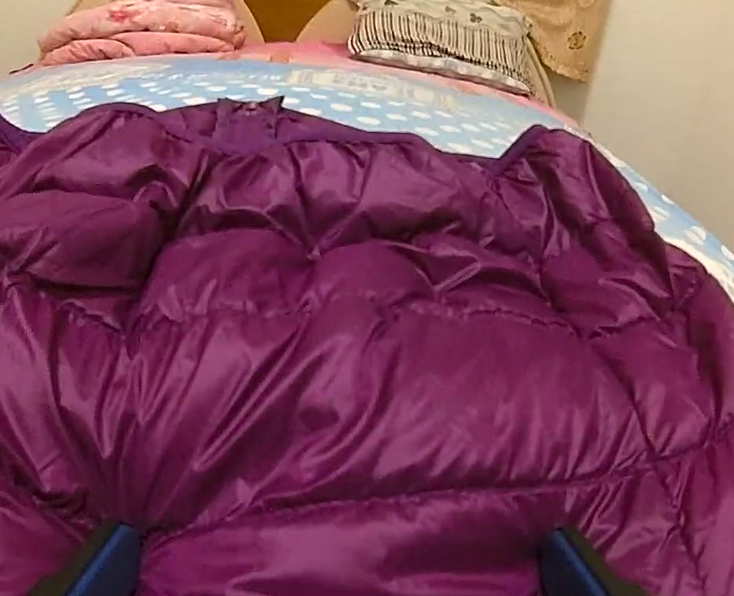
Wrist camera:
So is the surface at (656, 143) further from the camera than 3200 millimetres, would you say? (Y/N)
N
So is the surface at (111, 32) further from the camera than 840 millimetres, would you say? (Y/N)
Y
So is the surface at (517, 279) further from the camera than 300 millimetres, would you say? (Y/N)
N
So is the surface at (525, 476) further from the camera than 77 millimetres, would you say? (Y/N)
Y
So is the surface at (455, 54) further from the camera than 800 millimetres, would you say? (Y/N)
Y
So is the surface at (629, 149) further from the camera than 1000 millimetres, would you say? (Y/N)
Y
